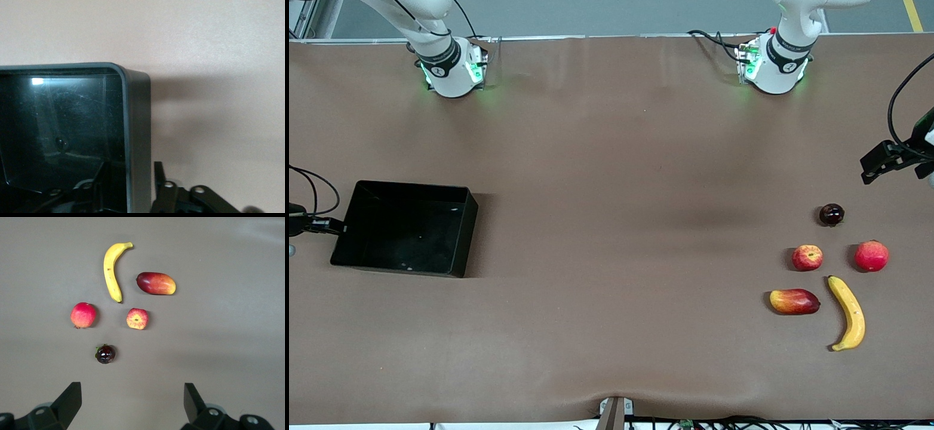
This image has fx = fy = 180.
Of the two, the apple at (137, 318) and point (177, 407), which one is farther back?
point (177, 407)
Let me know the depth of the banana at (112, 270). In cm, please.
54.2
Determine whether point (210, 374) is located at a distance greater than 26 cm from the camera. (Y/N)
Y
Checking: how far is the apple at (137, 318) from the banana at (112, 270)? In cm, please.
17.3
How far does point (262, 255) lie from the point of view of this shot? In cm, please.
54.4
